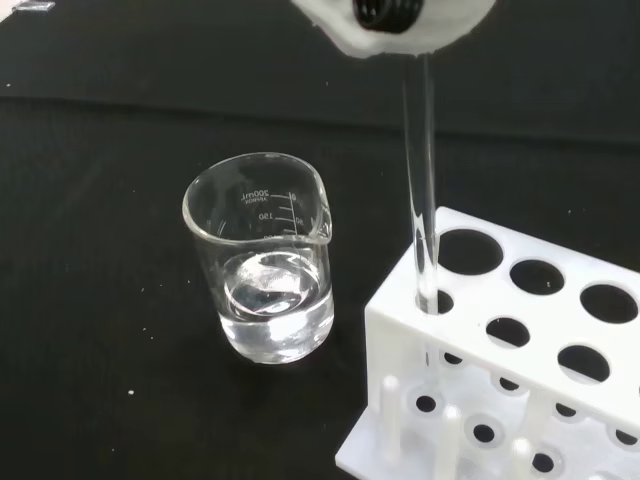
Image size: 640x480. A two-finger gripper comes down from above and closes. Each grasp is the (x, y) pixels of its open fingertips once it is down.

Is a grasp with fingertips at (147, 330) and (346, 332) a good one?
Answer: No

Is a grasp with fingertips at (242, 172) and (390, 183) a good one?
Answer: No

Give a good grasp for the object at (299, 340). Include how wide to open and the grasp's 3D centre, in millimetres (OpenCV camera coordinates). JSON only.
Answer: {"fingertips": [[173, 256], [348, 221]], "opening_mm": 89, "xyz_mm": [-31, -1, 308]}

